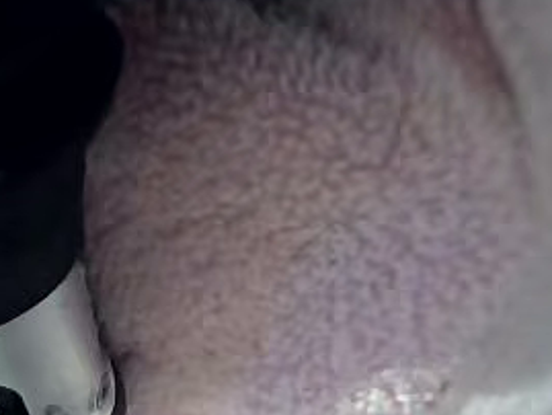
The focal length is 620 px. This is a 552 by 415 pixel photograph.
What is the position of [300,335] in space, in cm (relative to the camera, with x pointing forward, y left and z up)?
(11.9, -0.4, -2.4)

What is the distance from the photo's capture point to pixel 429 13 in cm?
8.7

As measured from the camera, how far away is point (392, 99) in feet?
0.315

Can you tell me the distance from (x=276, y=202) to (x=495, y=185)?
1.48 inches

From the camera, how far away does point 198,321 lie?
11.1 cm

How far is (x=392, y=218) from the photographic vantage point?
0.111 metres

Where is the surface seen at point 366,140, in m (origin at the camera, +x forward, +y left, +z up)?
(0.102, -0.013, 0.010)

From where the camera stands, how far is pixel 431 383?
5.02 inches

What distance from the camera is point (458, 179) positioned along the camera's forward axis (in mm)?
112

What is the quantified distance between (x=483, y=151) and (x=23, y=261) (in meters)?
0.073

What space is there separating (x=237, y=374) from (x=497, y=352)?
0.048 m

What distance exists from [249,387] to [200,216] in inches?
1.60

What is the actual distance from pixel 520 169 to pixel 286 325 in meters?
0.046

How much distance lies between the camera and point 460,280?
12.1cm

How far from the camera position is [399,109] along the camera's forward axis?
9.7 cm

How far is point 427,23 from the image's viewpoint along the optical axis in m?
0.088

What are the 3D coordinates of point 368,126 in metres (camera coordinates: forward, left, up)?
(0.100, -0.013, 0.012)
